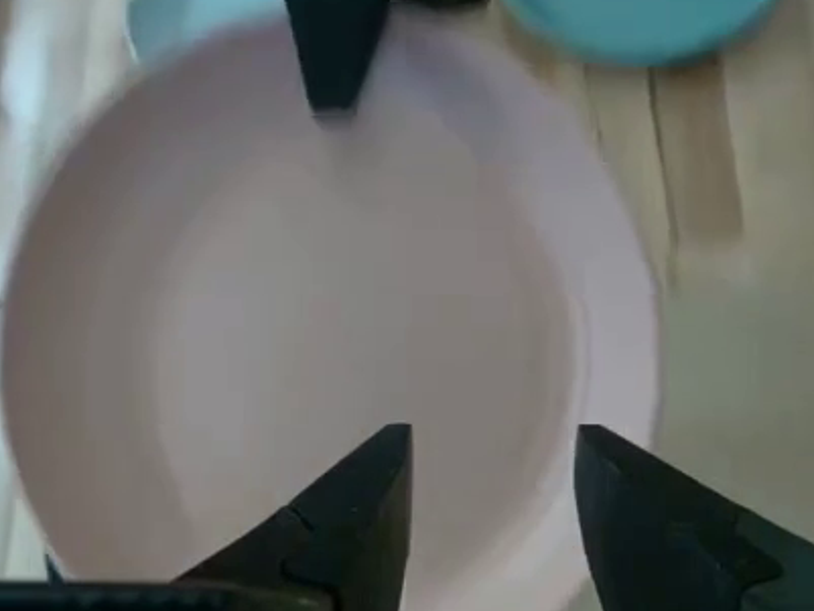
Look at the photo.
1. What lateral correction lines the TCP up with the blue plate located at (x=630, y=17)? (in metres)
right by 0.104 metres
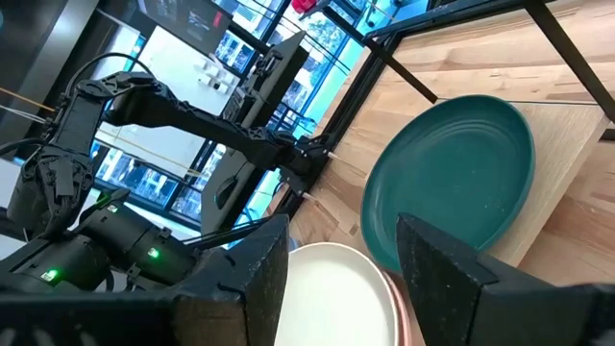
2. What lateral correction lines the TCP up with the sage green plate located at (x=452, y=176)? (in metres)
right by 0.136 metres
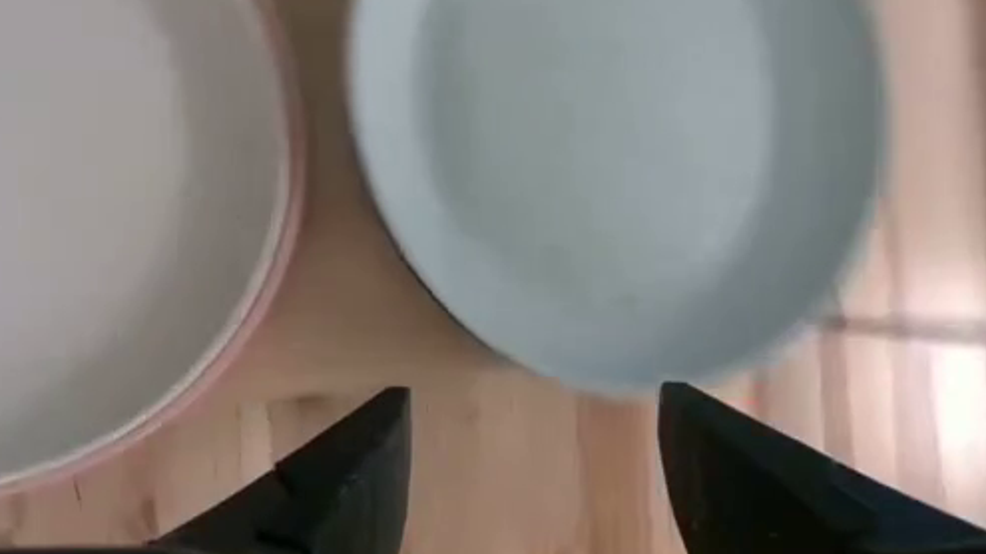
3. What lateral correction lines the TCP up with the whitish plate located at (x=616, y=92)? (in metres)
right by 0.041 metres
